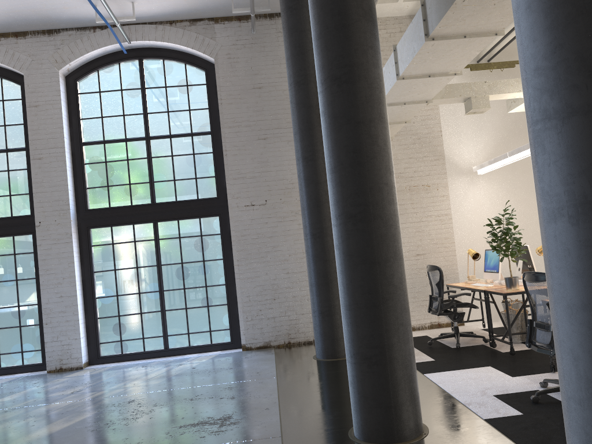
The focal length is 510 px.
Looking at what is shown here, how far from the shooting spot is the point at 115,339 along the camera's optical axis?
27.3ft

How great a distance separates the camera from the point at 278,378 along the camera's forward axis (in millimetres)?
6024

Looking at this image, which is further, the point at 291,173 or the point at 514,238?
the point at 291,173

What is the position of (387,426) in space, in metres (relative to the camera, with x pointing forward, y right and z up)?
(3.70, 0.66, -1.42)

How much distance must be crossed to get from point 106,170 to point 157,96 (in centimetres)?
149

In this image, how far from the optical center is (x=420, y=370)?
571 centimetres

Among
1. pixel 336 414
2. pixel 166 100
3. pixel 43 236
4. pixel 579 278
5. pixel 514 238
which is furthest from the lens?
pixel 166 100

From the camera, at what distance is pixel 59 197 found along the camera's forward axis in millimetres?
8087

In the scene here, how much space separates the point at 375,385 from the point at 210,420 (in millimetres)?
1793

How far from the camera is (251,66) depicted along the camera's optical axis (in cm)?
838

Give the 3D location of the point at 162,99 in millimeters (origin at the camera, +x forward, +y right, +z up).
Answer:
(8581, -2240, 2180)

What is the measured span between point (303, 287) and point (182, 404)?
3286 millimetres

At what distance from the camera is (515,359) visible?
576 cm

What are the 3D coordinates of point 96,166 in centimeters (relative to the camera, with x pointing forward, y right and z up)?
(846, -330, 105)

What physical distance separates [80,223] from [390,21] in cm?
610

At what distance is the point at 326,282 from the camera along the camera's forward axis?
22.4 feet

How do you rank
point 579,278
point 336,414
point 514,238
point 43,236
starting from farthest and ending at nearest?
point 43,236, point 514,238, point 336,414, point 579,278

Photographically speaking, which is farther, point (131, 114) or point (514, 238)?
point (131, 114)

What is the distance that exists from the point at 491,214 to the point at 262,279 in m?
3.91

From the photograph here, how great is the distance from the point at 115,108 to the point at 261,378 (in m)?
5.17

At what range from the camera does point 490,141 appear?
8.53 m

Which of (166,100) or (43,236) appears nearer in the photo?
(43,236)

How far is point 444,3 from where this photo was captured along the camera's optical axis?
3.61 meters
